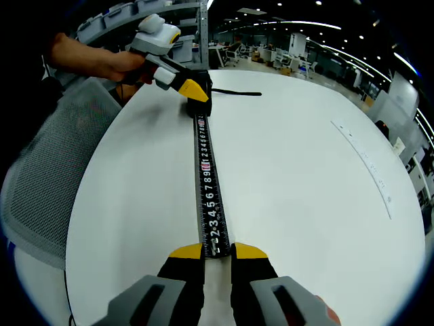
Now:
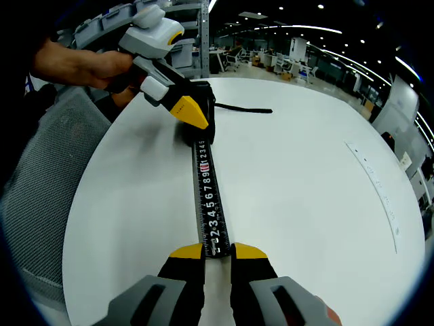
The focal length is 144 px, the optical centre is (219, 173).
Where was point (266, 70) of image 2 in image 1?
[265, 65]
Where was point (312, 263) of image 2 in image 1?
[299, 203]
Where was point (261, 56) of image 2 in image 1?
[260, 51]
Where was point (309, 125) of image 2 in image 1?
[296, 106]
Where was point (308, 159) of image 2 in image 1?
[293, 128]
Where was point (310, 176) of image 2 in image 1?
[293, 139]
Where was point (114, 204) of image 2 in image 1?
[129, 159]
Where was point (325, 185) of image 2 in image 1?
[308, 147]
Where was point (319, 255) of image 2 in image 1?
[305, 197]
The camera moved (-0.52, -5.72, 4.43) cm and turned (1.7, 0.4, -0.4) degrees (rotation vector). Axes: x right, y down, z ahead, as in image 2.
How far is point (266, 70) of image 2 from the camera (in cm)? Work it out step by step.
Match in image 1: (265, 65)
Lens distortion: too large to triangulate
Estimated depth ≈ 370.4 cm
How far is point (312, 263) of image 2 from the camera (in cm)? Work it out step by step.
Match in image 1: (299, 203)
Lens distortion: too large to triangulate
Estimated depth ≈ 11.0 cm
